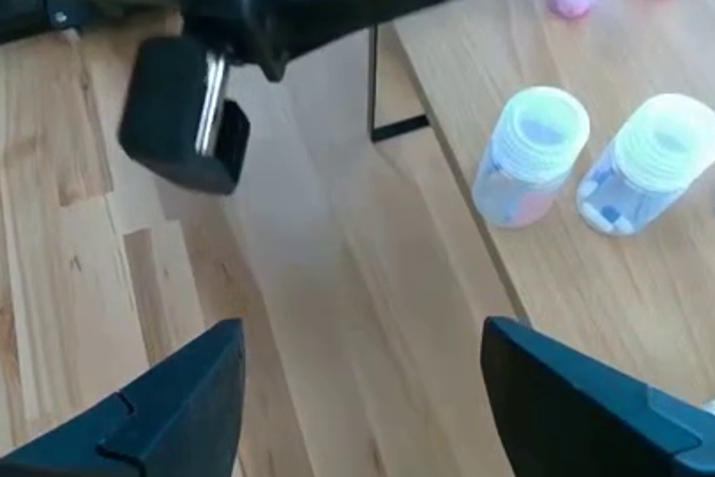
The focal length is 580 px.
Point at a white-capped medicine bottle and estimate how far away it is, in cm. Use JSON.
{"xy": [541, 133], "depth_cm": 22.2}
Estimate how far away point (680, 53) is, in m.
0.285
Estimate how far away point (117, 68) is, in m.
0.486
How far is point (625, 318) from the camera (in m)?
0.239
